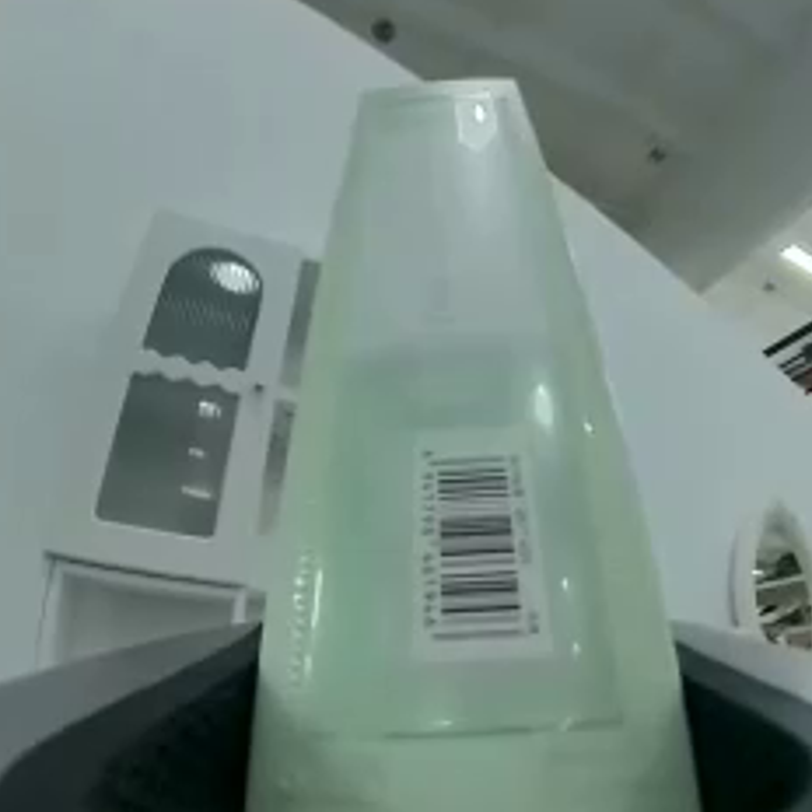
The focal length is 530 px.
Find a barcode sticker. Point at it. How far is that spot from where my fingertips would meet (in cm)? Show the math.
Where the fingertips would meet: at (490, 606), depth: about 11.0 cm
Barcode sticker: at (474, 481), depth: about 9.7 cm
Forward = object depth - fingertip depth = 9.7 - 11.0 = -1.3 cm
Right of the fingertips: about -0.4 cm
Down from the fingertips: about -3.1 cm
Straight-line distance = sqrt(forward^2 + right^2 + down^2) = sqrt((-1.3)^2 + (-0.4)^2 + (-3.1)^2) = 3.4 cm
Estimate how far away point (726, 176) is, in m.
4.89
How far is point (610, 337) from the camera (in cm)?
174.0
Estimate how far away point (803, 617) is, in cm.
158.7
